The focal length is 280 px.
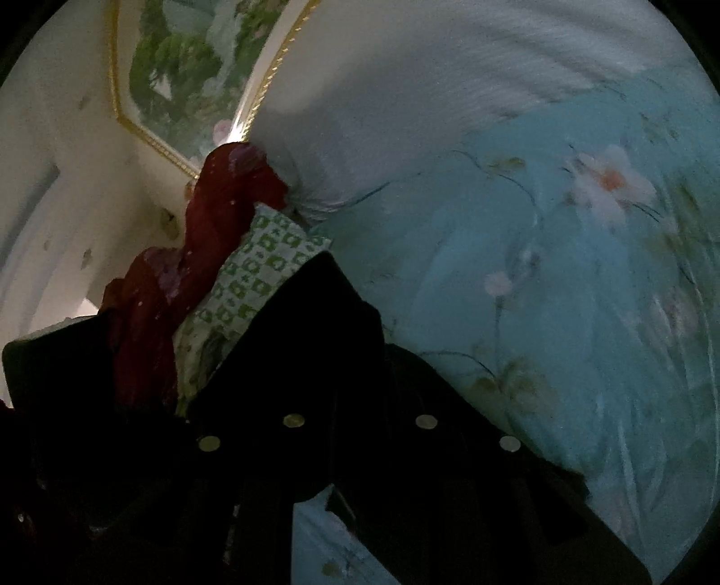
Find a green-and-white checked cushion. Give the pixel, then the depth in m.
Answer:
(251,278), 0.624 m

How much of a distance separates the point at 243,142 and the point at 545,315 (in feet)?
2.24

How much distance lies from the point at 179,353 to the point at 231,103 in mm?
808

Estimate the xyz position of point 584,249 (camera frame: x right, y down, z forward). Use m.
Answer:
(0.197, -0.043, 0.180)

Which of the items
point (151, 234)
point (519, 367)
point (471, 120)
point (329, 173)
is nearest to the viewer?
point (519, 367)

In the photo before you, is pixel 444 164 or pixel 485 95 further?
pixel 444 164

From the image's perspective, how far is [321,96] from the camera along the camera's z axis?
1.340ft

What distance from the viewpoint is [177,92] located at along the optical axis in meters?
0.69

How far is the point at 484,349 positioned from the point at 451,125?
1.143ft

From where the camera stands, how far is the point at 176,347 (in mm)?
595

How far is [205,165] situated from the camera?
577 mm

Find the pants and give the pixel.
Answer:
(315, 341)

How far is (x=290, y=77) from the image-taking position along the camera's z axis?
0.41m

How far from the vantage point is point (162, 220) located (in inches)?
71.74

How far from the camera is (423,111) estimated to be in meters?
0.36

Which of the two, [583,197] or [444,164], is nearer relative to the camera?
[583,197]

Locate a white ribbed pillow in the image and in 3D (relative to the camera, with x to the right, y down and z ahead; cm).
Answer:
(450, 90), at (13.6, -30.5, 30.8)

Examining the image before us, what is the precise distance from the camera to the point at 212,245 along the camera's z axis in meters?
0.61

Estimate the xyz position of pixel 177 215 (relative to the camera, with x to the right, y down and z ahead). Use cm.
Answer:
(-133.4, -60.8, 167.9)

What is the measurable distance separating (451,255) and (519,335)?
0.14 m
